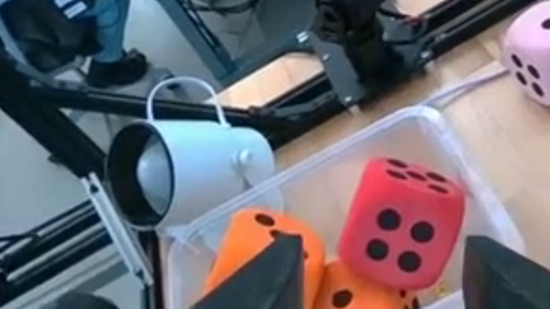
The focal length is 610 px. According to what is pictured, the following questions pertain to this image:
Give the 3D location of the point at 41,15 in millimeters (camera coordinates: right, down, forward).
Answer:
(-744, -448, 2045)

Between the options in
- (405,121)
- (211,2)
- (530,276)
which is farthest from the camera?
(211,2)

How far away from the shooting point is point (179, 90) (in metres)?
0.742

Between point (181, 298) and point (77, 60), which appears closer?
point (181, 298)

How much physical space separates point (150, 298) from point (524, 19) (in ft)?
1.701

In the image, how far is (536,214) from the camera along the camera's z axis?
0.538m

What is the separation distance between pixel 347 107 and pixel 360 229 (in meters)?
0.318

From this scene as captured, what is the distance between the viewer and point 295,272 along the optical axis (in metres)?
0.090

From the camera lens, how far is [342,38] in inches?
28.13

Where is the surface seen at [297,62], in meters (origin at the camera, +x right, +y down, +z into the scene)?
(0.035, -0.134, 0.886)

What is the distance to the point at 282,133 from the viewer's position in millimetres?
770

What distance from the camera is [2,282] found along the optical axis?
858 mm

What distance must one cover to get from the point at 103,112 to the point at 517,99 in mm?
460

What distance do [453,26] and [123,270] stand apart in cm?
52.0

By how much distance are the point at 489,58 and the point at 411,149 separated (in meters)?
0.254

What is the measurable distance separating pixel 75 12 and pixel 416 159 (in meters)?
1.696

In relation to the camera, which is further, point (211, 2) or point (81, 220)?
point (211, 2)

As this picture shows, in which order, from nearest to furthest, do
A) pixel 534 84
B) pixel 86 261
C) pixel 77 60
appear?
pixel 534 84 < pixel 86 261 < pixel 77 60

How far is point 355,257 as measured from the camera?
454 mm

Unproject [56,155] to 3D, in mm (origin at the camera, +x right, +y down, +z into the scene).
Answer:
(-248, 1, 726)

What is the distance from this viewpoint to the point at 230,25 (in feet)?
8.562

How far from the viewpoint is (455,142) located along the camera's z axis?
1.484 ft

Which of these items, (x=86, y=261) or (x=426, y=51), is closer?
(x=426, y=51)
